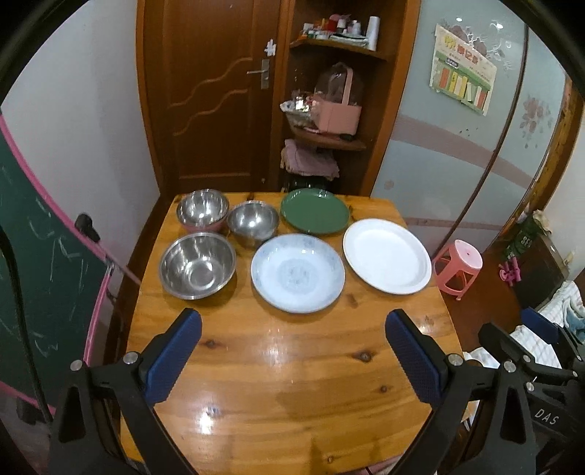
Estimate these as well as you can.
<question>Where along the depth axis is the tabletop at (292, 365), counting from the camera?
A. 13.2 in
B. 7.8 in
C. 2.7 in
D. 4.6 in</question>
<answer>A. 13.2 in</answer>
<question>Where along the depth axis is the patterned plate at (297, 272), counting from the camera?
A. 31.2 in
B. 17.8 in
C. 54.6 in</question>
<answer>B. 17.8 in</answer>
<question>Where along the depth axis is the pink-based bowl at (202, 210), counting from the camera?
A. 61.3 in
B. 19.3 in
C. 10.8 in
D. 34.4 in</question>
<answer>B. 19.3 in</answer>
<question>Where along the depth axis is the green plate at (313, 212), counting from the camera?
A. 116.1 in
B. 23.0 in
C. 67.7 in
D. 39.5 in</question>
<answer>B. 23.0 in</answer>
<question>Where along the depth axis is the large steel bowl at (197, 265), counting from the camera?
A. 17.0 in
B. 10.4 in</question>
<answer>A. 17.0 in</answer>
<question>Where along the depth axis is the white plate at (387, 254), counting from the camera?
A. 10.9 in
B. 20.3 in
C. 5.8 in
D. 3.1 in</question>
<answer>B. 20.3 in</answer>
